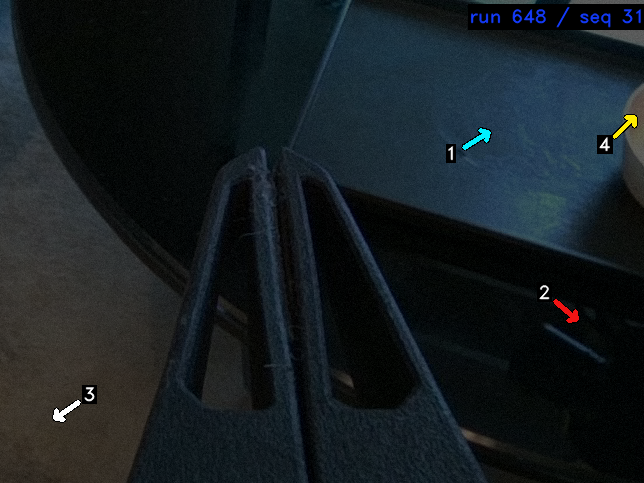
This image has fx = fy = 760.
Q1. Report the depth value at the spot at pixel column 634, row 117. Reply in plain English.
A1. Relative to the camera, the spot at pixel column 634, row 117 sits at a depth of 52.9 centimeters.

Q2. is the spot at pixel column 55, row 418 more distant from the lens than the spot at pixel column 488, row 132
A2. yes

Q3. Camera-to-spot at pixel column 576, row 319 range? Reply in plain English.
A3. Relative to the camera, the spot at pixel column 576, row 319 sits at a depth of 48.0 centimeters.

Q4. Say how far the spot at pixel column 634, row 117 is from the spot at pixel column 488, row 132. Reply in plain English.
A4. Measured in 3D, the distance from the spot at pixel column 634, row 117 to the spot at pixel column 488, row 132 is 9.2 centimeters.

